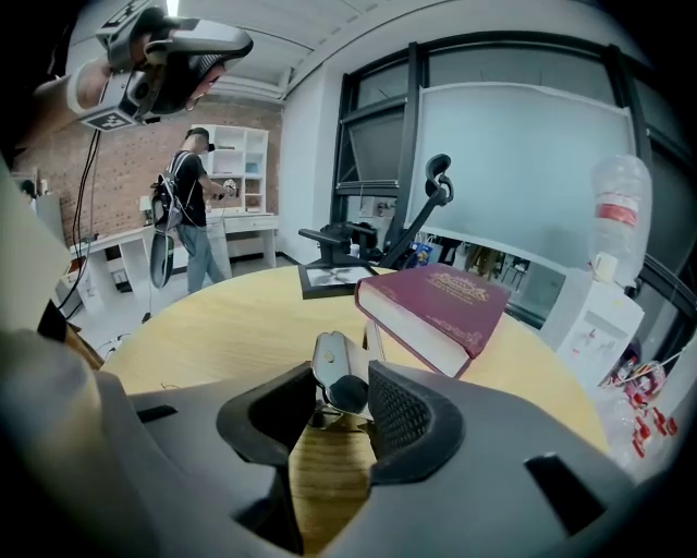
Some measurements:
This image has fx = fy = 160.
**How far is the spot at pixel (229, 275) from me, looking through this camera? (Unit: centimetres) Leave out the unit.**
173

**Of the spot at pixel (196, 318) and the spot at pixel (274, 167), which has the smaller depth?**
spot at pixel (196, 318)

**How much further away from here is the spot at pixel (232, 155) than the spot at pixel (389, 348)? (Unit: centimetres) Leave out the unit.**
137

**The spot at pixel (424, 331) is how far from the camera? (Unit: centimetres) Leave out the unit.**
14

